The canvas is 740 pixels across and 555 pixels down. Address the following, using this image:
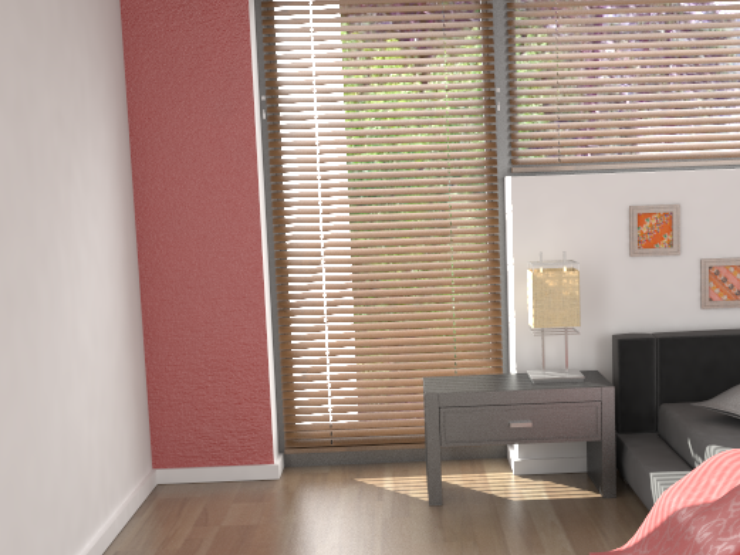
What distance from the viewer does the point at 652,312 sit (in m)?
5.00

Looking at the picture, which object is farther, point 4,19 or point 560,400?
point 560,400

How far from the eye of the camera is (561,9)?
5256mm

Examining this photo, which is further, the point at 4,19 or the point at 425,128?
the point at 425,128

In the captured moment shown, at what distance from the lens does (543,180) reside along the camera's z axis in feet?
16.3

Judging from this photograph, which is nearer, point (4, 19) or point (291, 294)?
point (4, 19)

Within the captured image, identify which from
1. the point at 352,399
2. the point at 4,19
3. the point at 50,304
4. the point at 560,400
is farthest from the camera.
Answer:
the point at 352,399

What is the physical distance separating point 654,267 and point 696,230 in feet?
0.73

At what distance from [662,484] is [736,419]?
1.86ft

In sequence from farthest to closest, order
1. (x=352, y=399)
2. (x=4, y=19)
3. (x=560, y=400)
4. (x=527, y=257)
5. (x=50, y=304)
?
(x=352, y=399) > (x=527, y=257) > (x=560, y=400) > (x=50, y=304) > (x=4, y=19)

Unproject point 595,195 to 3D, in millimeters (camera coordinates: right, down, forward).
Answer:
(894, -325, 4972)

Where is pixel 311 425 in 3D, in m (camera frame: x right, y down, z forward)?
(-0.25, 0.63, 5.36)

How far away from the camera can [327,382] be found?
5349mm

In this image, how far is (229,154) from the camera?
16.7 ft

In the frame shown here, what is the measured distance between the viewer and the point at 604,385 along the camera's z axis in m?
4.62

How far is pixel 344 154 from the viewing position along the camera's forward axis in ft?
17.4

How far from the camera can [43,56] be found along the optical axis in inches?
154

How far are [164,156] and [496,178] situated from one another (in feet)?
4.44

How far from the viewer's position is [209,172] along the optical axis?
5100 mm

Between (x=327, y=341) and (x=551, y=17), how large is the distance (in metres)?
1.64

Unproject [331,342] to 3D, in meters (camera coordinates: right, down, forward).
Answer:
(-0.16, 0.28, 5.33)

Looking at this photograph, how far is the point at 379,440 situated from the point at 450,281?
74 cm

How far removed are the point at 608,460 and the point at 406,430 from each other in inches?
40.9
